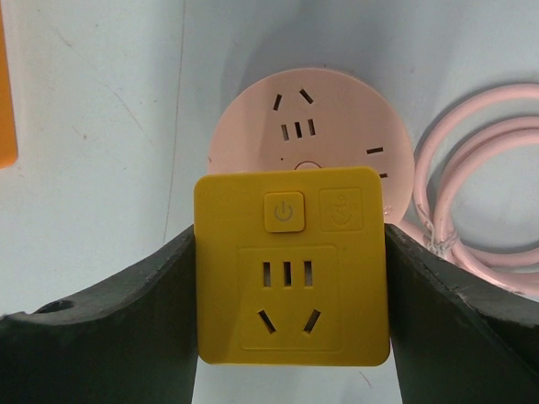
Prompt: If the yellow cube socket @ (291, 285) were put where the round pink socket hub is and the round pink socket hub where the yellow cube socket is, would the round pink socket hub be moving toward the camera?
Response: yes

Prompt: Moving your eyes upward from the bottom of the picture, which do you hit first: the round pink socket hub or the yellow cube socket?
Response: the yellow cube socket

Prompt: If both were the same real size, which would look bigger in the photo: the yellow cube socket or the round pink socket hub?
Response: the yellow cube socket

